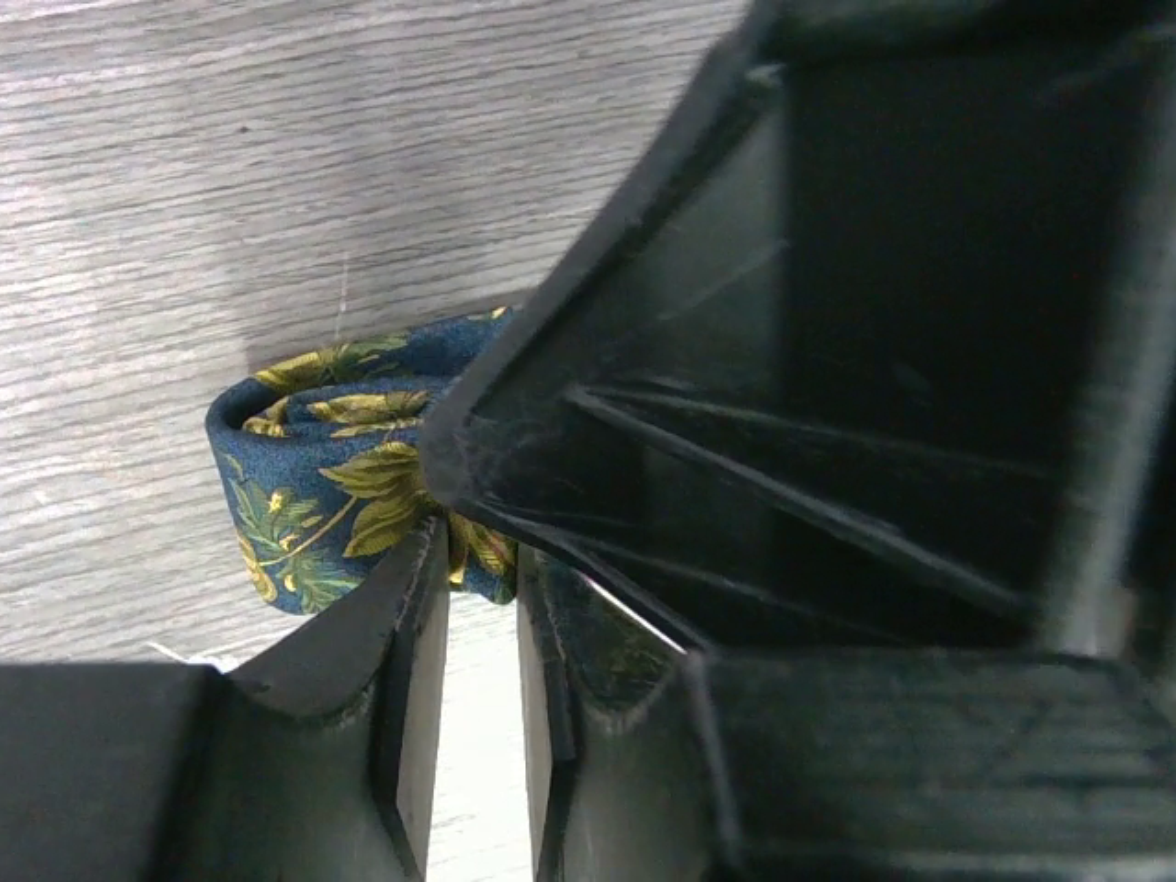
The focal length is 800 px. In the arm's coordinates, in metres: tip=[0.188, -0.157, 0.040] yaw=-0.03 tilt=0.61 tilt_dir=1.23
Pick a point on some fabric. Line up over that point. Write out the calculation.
Fabric: pixel (311, 427)
Going straight down, the gripper lands at: (478, 541)
Offset right in the image: about -0.030 m
Offset up in the image: about 0.023 m
Image right, in the arm's axes = (cos(yaw), sin(yaw)) = (cos(-0.03), sin(-0.03)) = (1.000, -0.030)
Image up, in the arm's axes = (-sin(yaw), cos(yaw)) = (0.030, 1.000)
Move = offset right * image right + offset up * image up = -0.030 * (1.000, -0.030) + 0.023 * (0.030, 1.000) = (-0.029, 0.024) m
Goal = tip + move = (0.188, -0.157) + (-0.029, 0.024) = (0.159, -0.133) m
Length of the move = sqrt((-0.029)^2 + 0.024^2) = 0.038 m
Lined up already (within 0.02 m)? 0.038 >= 0.02, so no
